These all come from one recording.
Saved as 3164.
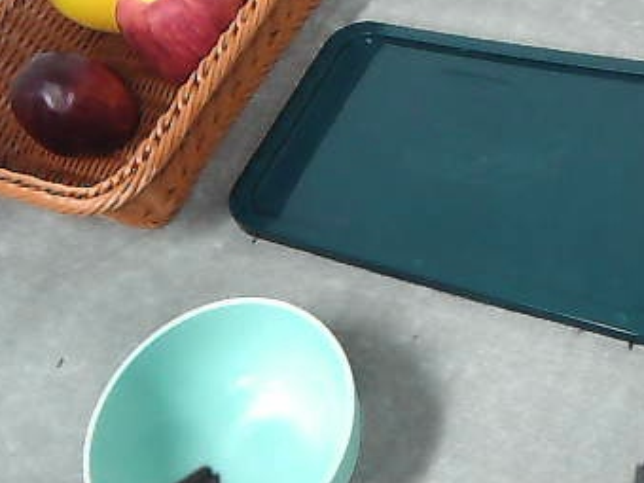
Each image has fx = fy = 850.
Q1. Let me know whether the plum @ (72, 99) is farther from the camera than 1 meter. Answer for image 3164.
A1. Nope

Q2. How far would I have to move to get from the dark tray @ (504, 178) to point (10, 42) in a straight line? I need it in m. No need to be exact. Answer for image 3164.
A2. 0.33 meters

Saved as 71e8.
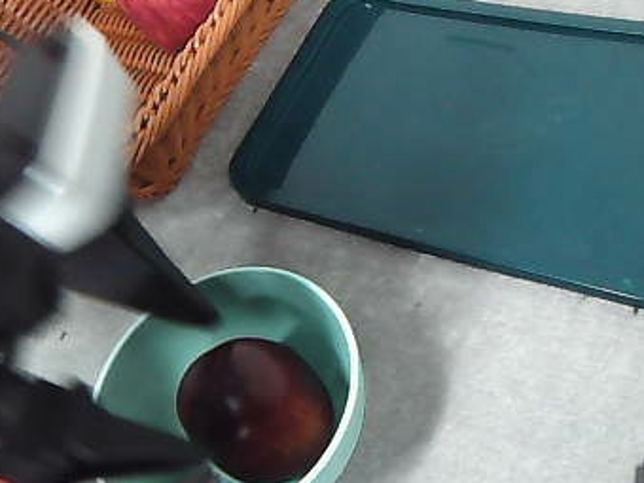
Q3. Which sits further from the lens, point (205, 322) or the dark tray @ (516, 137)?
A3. The dark tray @ (516, 137)

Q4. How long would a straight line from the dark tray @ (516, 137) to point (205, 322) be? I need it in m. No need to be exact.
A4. 0.19 meters

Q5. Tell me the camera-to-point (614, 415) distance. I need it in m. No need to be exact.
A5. 0.35 meters

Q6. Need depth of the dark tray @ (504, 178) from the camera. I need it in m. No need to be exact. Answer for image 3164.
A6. 0.45 meters

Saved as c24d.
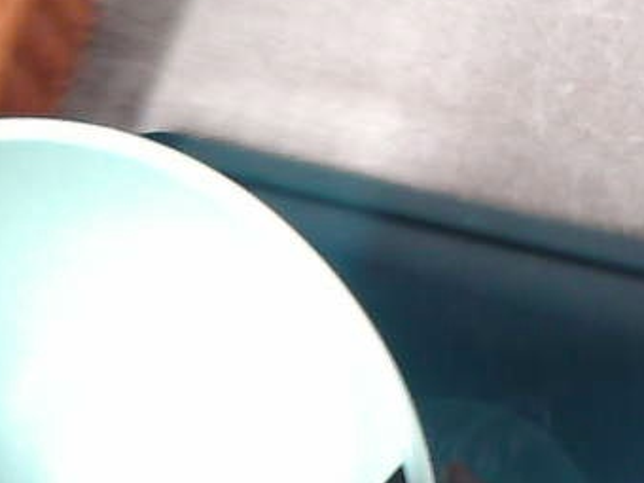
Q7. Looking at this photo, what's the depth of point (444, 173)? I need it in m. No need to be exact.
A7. 0.28 meters

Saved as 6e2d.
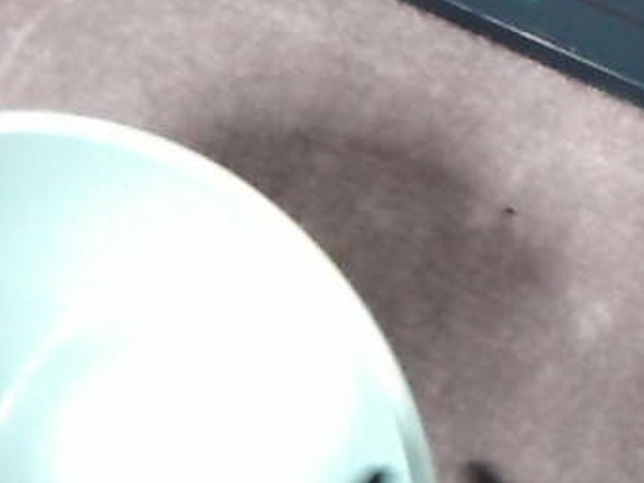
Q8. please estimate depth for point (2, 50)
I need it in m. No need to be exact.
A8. 0.19 meters

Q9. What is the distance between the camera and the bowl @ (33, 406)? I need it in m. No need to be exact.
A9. 0.17 meters

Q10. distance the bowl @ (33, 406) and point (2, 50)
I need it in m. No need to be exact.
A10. 0.08 meters

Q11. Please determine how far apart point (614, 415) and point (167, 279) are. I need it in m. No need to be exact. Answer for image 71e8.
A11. 0.19 meters

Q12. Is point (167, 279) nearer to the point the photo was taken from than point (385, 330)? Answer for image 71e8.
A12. Yep

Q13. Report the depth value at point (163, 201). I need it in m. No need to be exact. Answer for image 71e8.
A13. 0.51 meters

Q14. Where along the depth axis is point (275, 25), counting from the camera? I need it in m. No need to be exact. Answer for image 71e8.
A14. 0.55 meters

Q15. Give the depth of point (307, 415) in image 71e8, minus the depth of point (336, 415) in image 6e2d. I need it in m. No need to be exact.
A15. 0.21 meters

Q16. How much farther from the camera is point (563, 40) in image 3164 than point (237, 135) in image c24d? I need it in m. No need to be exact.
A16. 0.18 meters

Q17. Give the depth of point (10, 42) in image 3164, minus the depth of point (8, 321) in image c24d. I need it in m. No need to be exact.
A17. 0.42 meters

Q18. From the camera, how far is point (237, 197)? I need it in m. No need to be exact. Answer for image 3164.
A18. 0.50 meters

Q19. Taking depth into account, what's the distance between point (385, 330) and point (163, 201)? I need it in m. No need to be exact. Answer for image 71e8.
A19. 0.17 meters

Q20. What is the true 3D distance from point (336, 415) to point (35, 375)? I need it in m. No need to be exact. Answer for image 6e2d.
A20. 0.06 meters

